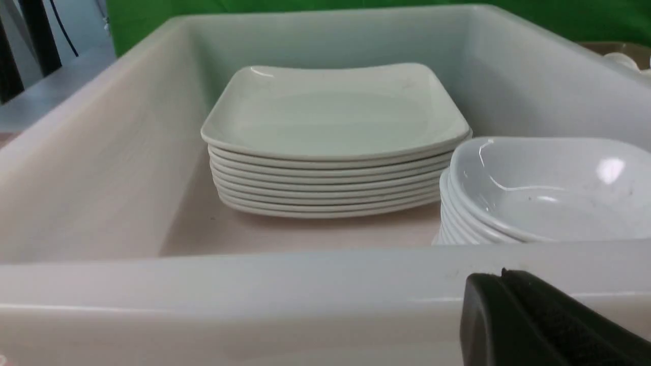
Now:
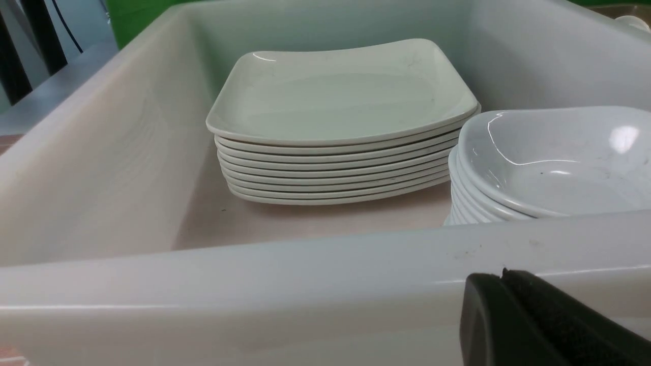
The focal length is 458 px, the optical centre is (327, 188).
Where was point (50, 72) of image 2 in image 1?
[43, 73]
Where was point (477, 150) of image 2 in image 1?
[468, 172]
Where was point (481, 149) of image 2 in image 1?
[472, 172]
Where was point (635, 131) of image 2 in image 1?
[622, 164]
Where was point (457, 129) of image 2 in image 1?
[449, 152]
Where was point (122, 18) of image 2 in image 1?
[122, 25]
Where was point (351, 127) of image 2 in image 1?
[344, 145]
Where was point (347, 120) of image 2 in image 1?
[340, 137]
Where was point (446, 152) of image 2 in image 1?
[437, 174]
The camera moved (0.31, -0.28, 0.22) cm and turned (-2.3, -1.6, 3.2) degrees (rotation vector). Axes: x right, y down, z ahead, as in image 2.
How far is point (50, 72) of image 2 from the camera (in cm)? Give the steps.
In image 1: (43, 73)
Lens distortion: small
Corrected for the turn = (43, 73) rotated by (2.3, 1.6, -3.2) degrees = (51, 71)
Parallax in x = 51 − 50 = 1 px, too small to triangulate
Depth ≈ 84.0 cm
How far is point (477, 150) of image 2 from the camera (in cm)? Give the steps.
In image 1: (468, 172)
Lens distortion: small
Corrected for the turn = (468, 172) rotated by (2.3, 1.6, -3.2) degrees = (481, 145)
Parallax in y = 145 − 150 = -5 px, too small to triangulate
Depth ≈ 26.6 cm
